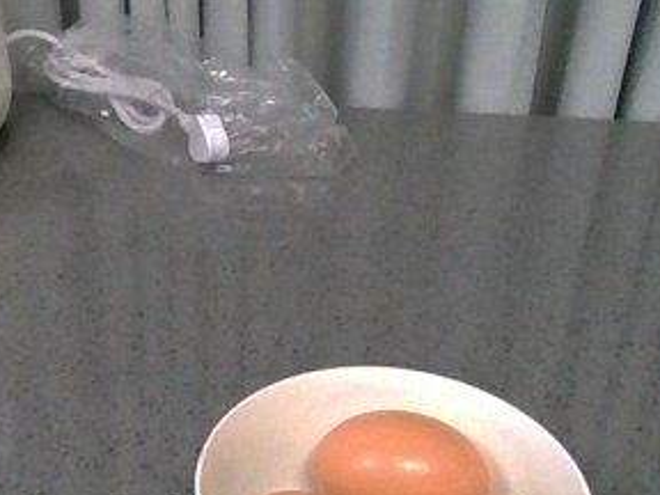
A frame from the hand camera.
**Am I right that point x=619, y=402 is closer to the camera than point x=548, y=14, or not? Format: JSON**
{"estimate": true}

**What's the distance from my viewpoint to point x=415, y=351 in centimetres? Format: JSON**
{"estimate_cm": 42.0}

**the depth at point x=367, y=260 in centimetres? Format: JSON**
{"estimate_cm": 49.6}

**Which lies at a shorter distance from the camera: point x=113, y=40 or point x=301, y=223? Format: JSON**
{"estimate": "point x=301, y=223"}

**depth from camera for point x=498, y=195
[centimetres] Format: JSON**
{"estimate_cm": 58.0}

**How distant is point x=301, y=223 from point x=367, y=260 in centimetres? Format: JSON**
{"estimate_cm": 5.4}

